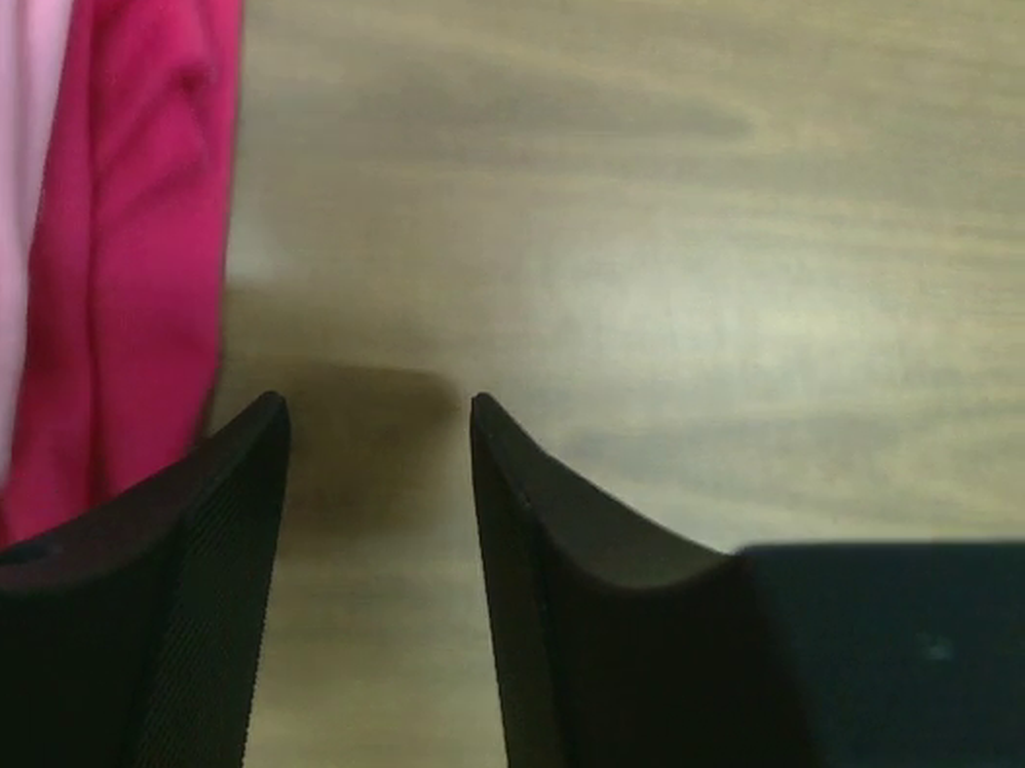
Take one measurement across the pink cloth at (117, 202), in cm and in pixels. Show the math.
Physical size ≈ 3.1 cm
Edge pixels: (44, 187), (224, 224)
Size in the image = √((224 - 44)² + (224 - 187)²) = 184 px
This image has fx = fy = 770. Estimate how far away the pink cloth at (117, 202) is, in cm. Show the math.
Depth = focal length · physical size / size in the image = 770 · 3.1 / 184 = 13.0 cm
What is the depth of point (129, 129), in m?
0.135
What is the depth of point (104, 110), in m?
0.136
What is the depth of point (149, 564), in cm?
7.0
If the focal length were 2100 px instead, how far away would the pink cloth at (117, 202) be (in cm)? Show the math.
Depth = focal length · physical size / size in the image = 2100 · 3.1 / 184 = 35.4 cm
